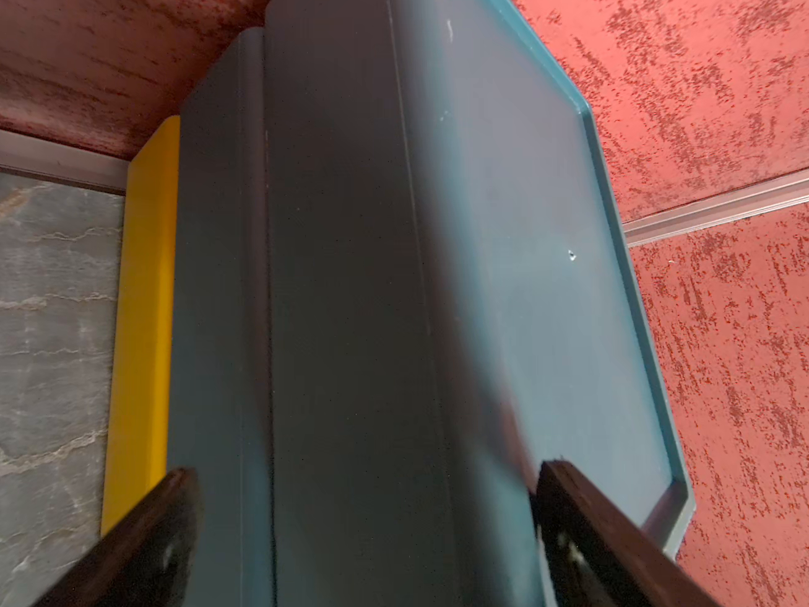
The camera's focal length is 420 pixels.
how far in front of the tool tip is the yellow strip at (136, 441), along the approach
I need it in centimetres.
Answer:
Along the tool axis, the yellow strip at (136, 441) sits beyond the tool tip by 6.8 centimetres.
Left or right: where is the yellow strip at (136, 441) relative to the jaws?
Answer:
With the gripper as reference, the yellow strip at (136, 441) sits to the left.
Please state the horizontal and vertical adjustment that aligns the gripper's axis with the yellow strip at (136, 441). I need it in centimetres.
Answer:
The in-plane displacement from the gripper axis to the yellow strip at (136, 441) amounts to 10.4 centimetres left and 6.9 centimetres down.
